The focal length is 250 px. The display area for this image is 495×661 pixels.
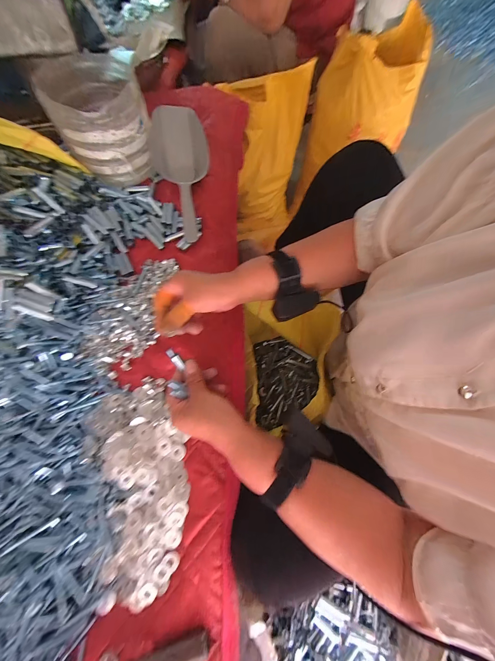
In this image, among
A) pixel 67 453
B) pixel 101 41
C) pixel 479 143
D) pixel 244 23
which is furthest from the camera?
pixel 244 23

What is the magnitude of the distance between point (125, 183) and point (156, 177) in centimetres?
6.3

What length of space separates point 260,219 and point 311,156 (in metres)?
0.262

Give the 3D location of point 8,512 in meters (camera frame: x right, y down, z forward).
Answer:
(-0.325, 0.248, 0.335)

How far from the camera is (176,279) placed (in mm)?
330

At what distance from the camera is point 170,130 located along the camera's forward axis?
0.500 m

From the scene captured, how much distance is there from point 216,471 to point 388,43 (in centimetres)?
107.9

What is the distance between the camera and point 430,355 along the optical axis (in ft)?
0.680

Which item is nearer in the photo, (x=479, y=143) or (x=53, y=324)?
(x=479, y=143)

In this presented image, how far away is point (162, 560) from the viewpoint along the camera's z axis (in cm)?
32.0

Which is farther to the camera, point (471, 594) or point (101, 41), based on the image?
point (101, 41)

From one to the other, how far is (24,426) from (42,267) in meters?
0.249

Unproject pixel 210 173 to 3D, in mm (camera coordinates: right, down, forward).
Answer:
(-79, -334, 522)

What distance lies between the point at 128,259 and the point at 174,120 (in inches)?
11.82

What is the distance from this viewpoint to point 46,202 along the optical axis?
0.405 metres

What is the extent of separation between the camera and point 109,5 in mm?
651

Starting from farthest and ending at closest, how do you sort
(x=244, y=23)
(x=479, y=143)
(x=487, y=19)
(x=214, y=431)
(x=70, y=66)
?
(x=487, y=19), (x=244, y=23), (x=70, y=66), (x=214, y=431), (x=479, y=143)

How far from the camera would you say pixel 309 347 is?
1.684ft

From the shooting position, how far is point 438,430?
204mm

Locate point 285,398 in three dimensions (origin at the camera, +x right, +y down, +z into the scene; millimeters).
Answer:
(89, 158, 572)

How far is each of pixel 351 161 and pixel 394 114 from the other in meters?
0.447

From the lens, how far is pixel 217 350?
418mm

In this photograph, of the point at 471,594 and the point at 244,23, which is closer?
the point at 471,594
